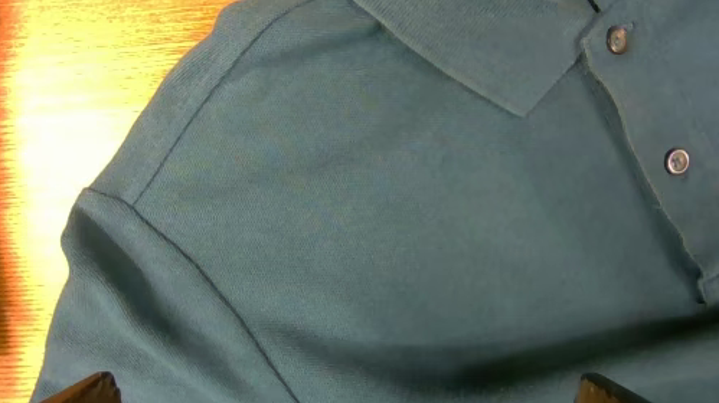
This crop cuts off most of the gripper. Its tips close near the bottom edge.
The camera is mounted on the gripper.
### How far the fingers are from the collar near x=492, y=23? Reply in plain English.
Straight-line range from the fingertips to the collar near x=492, y=23: 6.2 in.

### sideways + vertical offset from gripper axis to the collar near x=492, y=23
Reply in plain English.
To line the gripper up with the collar near x=492, y=23 in its own frame, it should move 2.2 in to the right and 2.6 in up.

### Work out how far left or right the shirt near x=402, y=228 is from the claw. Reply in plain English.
The horizontal offset in the image from the tool tip to the shirt near x=402, y=228 is 0.9 in to the right.

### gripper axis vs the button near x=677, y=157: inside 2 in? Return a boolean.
false

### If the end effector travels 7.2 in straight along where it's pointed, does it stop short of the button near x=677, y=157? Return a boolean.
false

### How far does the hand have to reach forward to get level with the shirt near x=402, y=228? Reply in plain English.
In the gripper's forward direction, the gap from the tips to the shirt near x=402, y=228 measures 4.4 in.

